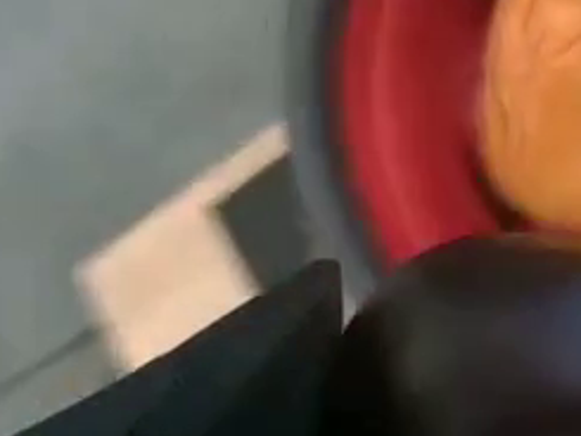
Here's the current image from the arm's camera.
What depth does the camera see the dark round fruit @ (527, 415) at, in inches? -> 3.1
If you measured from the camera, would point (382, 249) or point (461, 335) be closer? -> point (461, 335)
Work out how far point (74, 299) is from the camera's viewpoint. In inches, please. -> 21.0
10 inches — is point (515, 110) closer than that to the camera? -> Yes.
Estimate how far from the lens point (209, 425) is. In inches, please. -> 2.6
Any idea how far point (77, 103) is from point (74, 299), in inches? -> 5.0
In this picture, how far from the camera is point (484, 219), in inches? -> 8.0
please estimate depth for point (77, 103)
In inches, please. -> 21.3
